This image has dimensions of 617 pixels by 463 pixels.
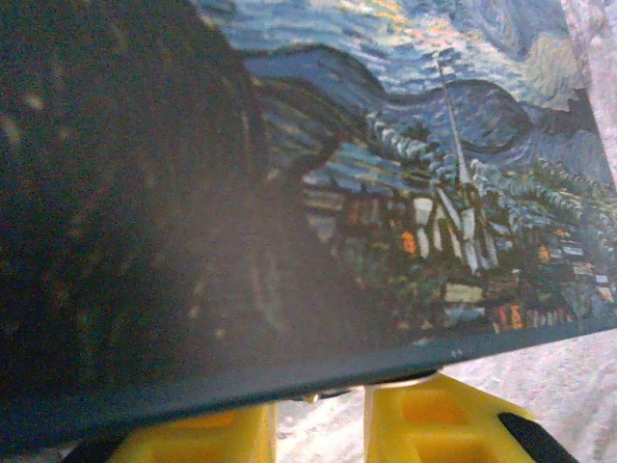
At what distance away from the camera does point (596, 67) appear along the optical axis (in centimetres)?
39.5

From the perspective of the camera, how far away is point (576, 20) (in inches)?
15.08

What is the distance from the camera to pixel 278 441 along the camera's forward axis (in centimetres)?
6.3

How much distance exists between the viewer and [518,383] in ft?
0.649

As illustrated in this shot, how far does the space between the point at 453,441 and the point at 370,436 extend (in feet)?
0.042

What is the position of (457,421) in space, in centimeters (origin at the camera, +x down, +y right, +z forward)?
(3.1, 2.4, 6.1)

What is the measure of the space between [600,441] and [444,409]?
25.4 cm

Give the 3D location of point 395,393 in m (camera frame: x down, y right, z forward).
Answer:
(0.029, 0.015, 0.068)

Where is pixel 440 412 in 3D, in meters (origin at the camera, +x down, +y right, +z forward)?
(0.032, 0.022, 0.066)

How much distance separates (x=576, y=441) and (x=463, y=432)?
9.03 inches

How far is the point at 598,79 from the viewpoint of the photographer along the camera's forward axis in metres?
0.391

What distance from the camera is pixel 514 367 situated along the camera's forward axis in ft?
0.651

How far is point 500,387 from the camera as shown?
0.188 metres

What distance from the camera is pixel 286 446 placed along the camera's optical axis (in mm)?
118

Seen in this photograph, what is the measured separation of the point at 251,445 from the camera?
0.054 m
